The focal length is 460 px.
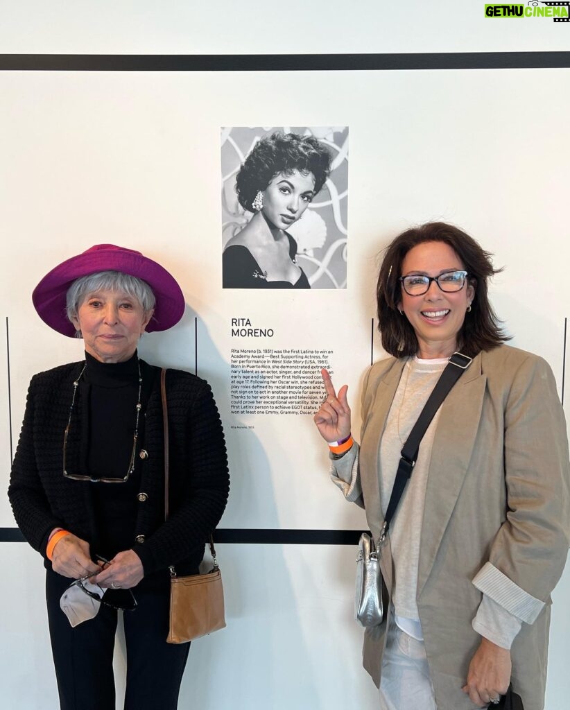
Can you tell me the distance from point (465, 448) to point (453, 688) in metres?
0.60

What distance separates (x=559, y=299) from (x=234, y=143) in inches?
48.7

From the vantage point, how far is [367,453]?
128 centimetres

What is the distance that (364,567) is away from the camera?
4.24ft

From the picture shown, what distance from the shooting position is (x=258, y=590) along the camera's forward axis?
5.53 feet

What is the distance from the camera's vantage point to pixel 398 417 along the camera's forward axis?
125 centimetres

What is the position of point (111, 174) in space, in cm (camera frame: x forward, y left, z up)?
(160, 60, 63)

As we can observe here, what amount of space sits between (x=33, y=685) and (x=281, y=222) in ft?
6.34

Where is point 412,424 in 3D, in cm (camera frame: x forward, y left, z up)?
(122, -34, -18)

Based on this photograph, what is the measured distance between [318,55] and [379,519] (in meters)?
1.47

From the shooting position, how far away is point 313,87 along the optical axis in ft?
5.08

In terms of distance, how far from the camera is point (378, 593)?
1.26 meters

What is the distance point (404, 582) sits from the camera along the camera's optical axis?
47.1 inches

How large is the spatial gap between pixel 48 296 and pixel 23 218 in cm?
43

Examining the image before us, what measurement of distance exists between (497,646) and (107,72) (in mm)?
2033

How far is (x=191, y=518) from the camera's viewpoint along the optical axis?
50.3 inches

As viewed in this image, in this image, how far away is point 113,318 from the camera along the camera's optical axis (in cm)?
126

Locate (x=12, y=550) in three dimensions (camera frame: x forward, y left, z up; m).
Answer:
(1.70, 1.00, -0.72)
